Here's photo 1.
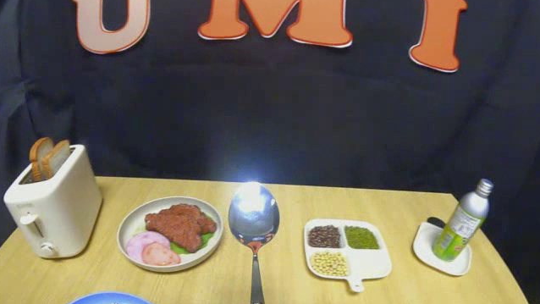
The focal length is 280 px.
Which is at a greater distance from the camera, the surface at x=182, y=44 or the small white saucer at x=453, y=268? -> The surface at x=182, y=44 is farther.
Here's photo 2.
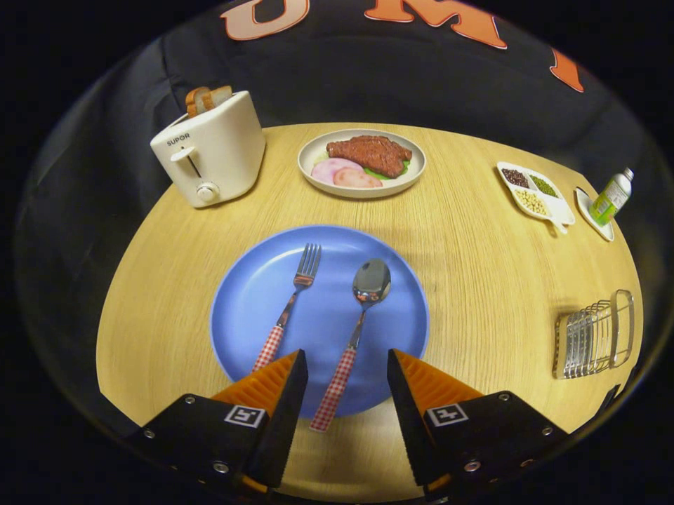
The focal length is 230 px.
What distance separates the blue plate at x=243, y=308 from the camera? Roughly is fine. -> Close to 221 millimeters.
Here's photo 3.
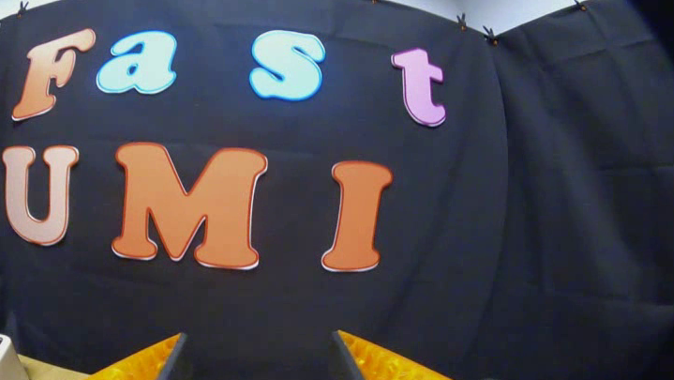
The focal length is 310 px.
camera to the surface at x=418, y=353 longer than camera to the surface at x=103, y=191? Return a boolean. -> true
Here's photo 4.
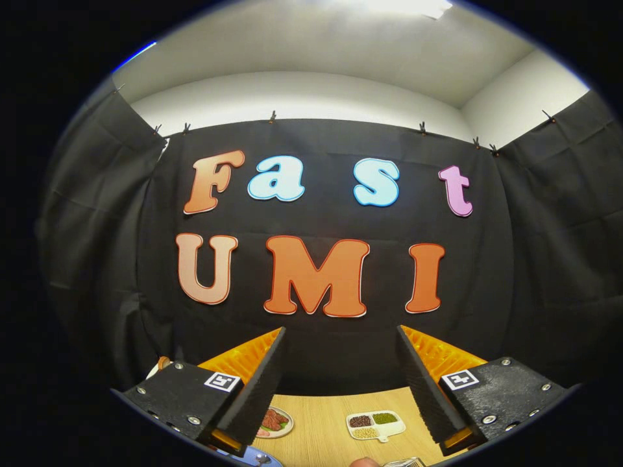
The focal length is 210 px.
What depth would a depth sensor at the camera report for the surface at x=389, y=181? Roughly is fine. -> 734 millimeters or so.
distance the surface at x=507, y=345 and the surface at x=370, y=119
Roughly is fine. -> Looks like 1583 millimeters.
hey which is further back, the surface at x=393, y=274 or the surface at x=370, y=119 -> It's the surface at x=370, y=119.
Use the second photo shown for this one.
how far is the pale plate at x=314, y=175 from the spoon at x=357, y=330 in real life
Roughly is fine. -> About 257 millimeters.
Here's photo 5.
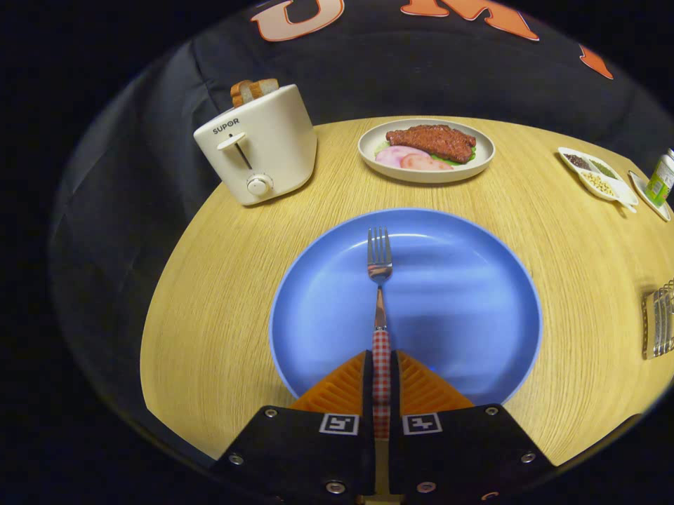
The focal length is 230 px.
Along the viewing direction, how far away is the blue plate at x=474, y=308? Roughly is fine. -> Roughly 153 millimeters.
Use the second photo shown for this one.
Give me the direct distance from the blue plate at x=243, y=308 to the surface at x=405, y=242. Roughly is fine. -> It's about 204 millimeters.
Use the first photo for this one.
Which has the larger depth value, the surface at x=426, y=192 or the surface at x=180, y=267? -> The surface at x=426, y=192 lies farther out.
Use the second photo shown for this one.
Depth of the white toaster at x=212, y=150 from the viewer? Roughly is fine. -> The white toaster at x=212, y=150 sits about 244 millimeters away.
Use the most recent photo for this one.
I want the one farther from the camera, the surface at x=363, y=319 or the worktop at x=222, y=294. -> Farther: the worktop at x=222, y=294
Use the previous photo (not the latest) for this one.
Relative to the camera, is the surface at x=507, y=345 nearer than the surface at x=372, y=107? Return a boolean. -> true
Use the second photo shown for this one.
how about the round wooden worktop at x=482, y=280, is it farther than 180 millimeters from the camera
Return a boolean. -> true
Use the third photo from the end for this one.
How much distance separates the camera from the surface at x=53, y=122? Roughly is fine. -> That's 504 millimeters.
